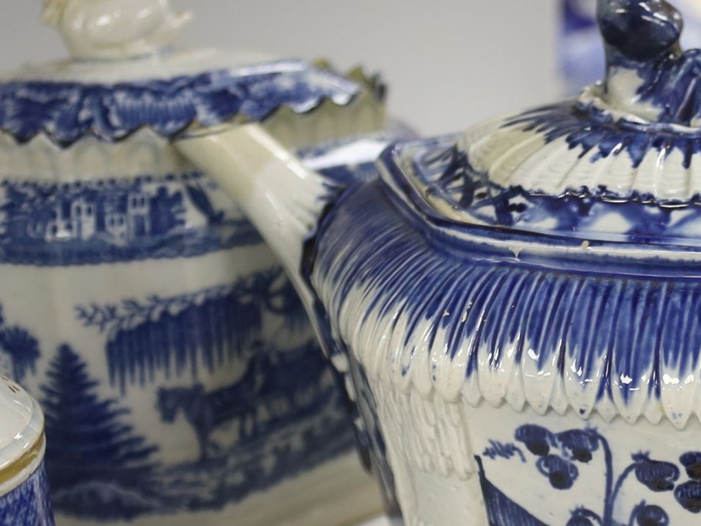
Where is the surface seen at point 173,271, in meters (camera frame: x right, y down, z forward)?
(-0.09, 0.01, 0.76)

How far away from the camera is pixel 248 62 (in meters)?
0.83

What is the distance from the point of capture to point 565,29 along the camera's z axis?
1986 millimetres

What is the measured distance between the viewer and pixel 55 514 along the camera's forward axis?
81cm

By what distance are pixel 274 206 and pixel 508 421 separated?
0.20 m

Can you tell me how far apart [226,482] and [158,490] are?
38 mm

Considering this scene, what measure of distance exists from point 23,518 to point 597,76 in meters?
1.44

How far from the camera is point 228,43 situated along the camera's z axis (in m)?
1.24

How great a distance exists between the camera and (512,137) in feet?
2.09

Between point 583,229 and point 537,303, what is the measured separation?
0.12 ft

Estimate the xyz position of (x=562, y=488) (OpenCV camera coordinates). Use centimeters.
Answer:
(9, 9, 58)

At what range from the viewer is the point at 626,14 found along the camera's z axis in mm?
618

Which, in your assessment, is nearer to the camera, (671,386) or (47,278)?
(671,386)

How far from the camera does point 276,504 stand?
33.6 inches

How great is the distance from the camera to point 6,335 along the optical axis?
0.78 metres

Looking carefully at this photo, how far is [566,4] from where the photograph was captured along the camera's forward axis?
2.01 m

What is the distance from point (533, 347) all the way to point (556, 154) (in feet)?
0.31

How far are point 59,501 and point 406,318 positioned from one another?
310mm

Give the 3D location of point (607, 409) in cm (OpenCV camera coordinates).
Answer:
(10, 6, 55)
